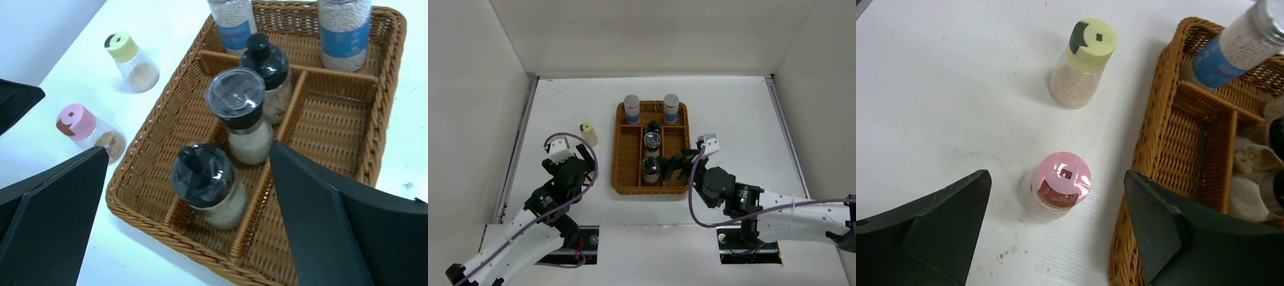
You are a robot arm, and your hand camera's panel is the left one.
How far is it, along the gripper's heading, from the fingertips to the black-topped bottle located at (265, 75)?
Answer: roughly 16.3 centimetres
tool tip to the black-lidded jar located at (207, 184), distance please
Answer: roughly 13.5 centimetres
Could you tell me how far to the left or right the black-topped bottle located at (265, 75) is from the fingers?
Answer: right by 8.4 centimetres
